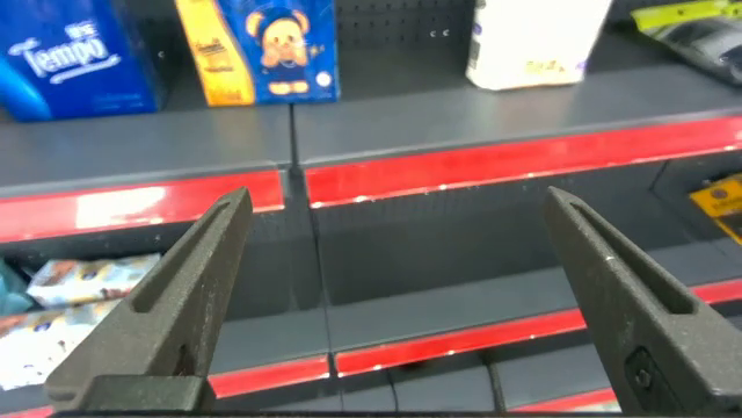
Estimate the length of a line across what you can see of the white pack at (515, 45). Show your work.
Actual span ~ 15.3 cm
Endpoints: (471, 45), (594, 45)
Apparent span = 594 - 471 = 123 px
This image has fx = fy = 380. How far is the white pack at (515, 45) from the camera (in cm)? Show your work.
Distance from the camera = focal length * actual span / apparent span = 380 * 15.3 / 123 = 47.3 cm
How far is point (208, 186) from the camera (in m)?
0.36
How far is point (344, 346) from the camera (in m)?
0.68
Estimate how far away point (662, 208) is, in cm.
93.1
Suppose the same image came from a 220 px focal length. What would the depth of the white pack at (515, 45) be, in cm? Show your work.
Distance from the camera = focal length * actual span / apparent span = 220 * 15.3 / 123 = 27.4 cm
